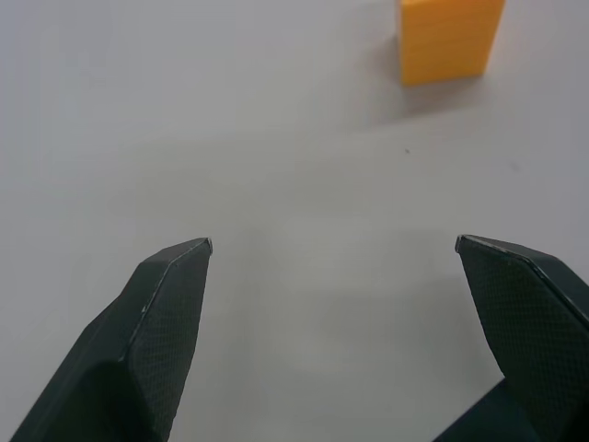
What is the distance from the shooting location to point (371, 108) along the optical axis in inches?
5.31

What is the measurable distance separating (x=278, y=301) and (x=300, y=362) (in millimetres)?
19

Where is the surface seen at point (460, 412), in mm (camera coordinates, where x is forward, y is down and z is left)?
(86, 46, -40)

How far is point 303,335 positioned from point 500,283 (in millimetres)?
54

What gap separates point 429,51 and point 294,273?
9.1 centimetres

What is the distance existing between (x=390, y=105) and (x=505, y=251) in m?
0.075

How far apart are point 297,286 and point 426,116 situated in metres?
0.077

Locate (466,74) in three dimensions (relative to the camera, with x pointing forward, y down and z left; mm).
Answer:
(133, -55, -63)

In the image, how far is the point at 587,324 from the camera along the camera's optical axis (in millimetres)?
58

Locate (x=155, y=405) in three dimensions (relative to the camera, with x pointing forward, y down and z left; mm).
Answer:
(63, 32, 24)

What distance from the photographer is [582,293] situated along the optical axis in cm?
6.3

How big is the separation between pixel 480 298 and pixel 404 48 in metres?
0.090

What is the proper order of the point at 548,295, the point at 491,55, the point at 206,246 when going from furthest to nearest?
1. the point at 491,55
2. the point at 206,246
3. the point at 548,295

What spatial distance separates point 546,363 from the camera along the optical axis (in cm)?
6.6

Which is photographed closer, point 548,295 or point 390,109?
point 548,295

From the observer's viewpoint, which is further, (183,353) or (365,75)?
(365,75)

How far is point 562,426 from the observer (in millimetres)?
63

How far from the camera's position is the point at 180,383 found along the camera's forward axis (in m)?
0.074

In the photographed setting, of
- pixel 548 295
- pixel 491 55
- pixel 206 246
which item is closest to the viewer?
pixel 548 295

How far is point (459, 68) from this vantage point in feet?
0.431

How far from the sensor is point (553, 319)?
0.064 metres

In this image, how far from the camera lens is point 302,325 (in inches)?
4.23

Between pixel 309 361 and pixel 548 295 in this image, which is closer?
pixel 548 295
